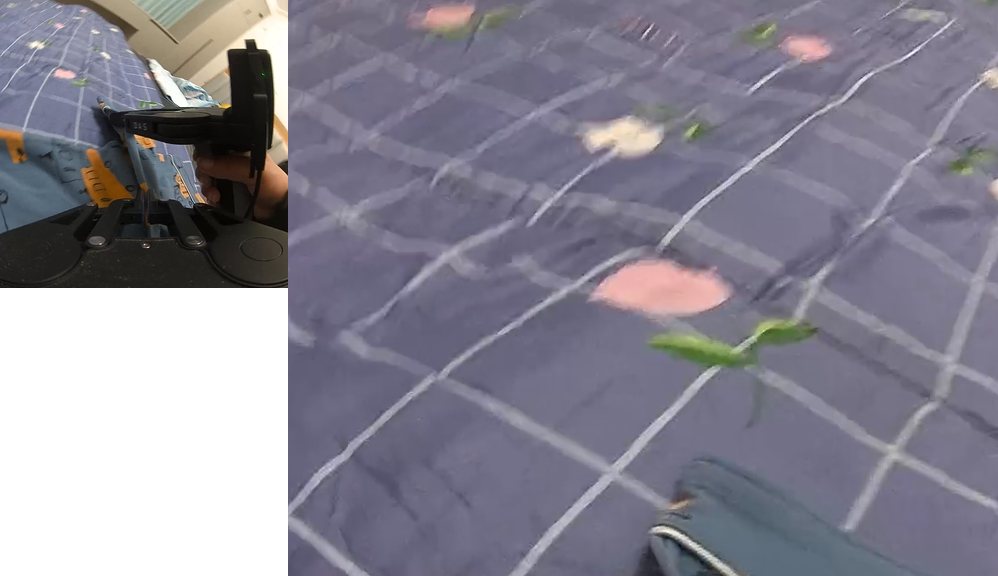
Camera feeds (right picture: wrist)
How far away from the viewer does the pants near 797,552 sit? 17.6 centimeters or so.
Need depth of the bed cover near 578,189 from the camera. Approximately 33.4 centimeters.
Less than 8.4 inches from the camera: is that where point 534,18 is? no
